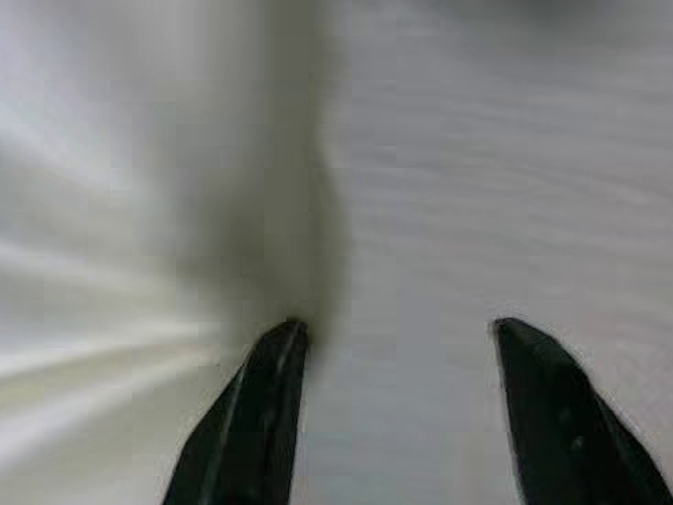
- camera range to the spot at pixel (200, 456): 3.1in
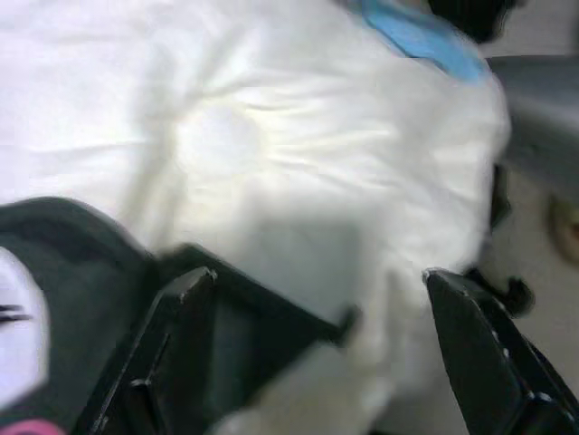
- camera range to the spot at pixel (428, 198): 6.9in
